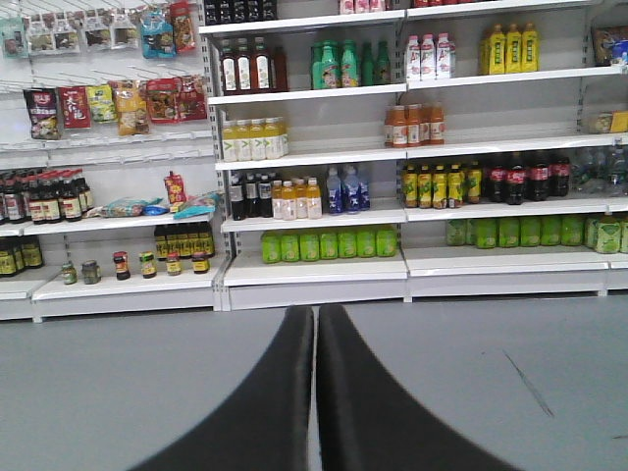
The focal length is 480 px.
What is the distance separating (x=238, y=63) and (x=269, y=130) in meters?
0.31

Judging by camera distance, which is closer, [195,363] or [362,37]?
[195,363]

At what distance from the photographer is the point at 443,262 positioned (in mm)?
2317

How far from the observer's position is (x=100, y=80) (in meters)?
2.44

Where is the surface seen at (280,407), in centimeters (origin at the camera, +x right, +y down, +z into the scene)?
(-0.5, 2.8, 7.3)

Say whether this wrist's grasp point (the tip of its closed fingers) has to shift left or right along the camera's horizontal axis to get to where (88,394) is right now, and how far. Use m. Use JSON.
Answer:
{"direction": "left", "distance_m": 0.805}

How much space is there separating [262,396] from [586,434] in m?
1.63

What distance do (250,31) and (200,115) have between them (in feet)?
1.74

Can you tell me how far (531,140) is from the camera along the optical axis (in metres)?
2.23

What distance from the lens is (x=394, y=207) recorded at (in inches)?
93.75

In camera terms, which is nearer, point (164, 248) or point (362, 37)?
point (362, 37)

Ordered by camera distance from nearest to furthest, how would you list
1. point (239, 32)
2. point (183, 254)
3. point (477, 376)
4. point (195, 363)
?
point (477, 376)
point (195, 363)
point (239, 32)
point (183, 254)

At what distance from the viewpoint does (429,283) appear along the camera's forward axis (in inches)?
88.27

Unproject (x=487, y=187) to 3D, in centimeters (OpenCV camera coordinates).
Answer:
(83.7, -15.7, 235.0)

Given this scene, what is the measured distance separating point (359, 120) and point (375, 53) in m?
0.32

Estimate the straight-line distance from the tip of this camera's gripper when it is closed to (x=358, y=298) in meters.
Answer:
2.20

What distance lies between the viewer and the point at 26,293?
2350mm

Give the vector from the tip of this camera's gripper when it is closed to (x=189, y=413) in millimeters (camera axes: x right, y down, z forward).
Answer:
(-407, 606, 1485)

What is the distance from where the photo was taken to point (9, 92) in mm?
2467

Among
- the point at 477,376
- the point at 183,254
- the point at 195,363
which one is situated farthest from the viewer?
the point at 183,254

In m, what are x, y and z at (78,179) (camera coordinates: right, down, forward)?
(-1.175, -0.207, 2.435)

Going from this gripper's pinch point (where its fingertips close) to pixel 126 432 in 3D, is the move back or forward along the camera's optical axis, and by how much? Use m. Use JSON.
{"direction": "forward", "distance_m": 1.415}

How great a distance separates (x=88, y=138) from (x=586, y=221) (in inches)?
98.24

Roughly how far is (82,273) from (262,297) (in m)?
0.89

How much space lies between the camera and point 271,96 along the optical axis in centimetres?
213.4

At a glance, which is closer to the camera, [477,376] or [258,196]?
[477,376]

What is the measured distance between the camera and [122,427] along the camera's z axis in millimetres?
1563
